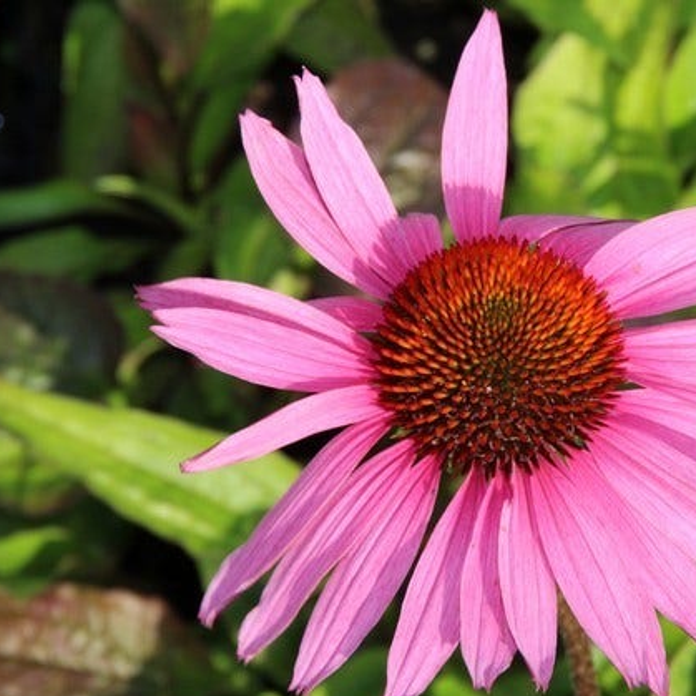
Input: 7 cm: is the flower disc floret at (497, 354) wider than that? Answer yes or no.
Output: no
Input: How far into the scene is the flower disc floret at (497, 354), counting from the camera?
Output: 24.2 cm
